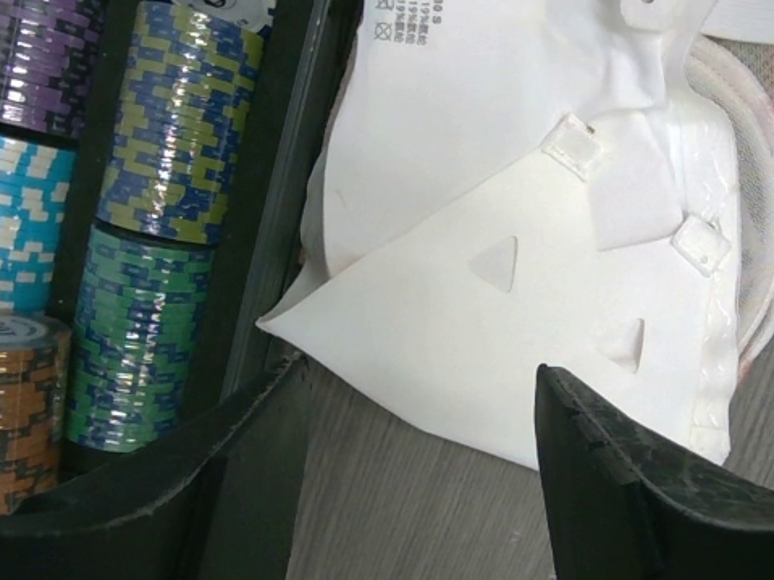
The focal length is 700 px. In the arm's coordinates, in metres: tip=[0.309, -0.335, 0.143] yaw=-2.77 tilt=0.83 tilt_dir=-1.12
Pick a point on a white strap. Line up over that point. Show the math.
White strap: at (757, 13)
Spot straight below the gripper: (447, 328)
Offset right in the image ≈ 0.104 m
Offset up in the image ≈ 0.108 m
Image right, in the arm's axes = (cos(yaw), sin(yaw)) = (cos(-2.77), sin(-2.77)) = (-0.932, -0.363)
Image up, in the arm's axes = (-sin(yaw), cos(yaw)) = (0.363, -0.932)
Move = offset right × image right + offset up × image up = 0.104 × (-0.932, -0.363) + 0.108 × (0.363, -0.932) = (-0.058, -0.138) m
New position = tip + move = (0.309, -0.335) + (-0.058, -0.138) = (0.251, -0.473) m
Length of the move = √((-0.058)² + (-0.138)²) = 0.150 m
Lined up to begin with (within 0.02 m)? 0.150 ≥ 0.02, so no
